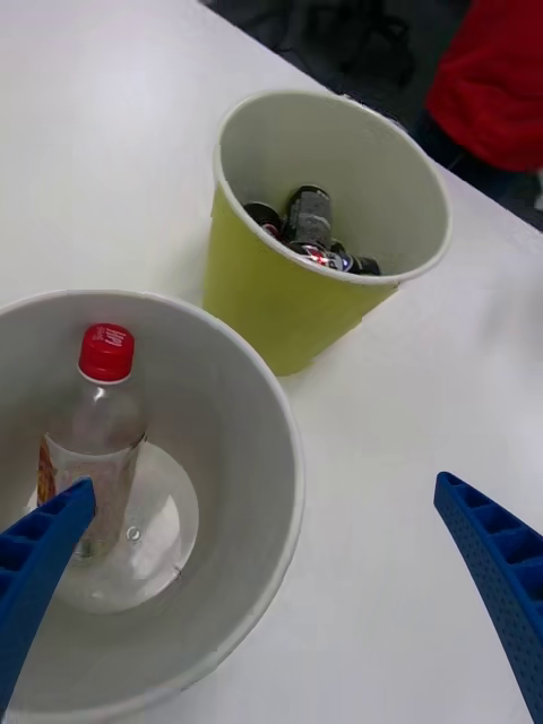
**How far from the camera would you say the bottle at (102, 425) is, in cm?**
26.3 centimetres

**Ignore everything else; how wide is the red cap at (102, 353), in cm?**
2.8 centimetres

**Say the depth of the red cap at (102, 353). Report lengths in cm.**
25.3 centimetres

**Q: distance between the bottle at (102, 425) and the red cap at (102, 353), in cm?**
4.4 centimetres

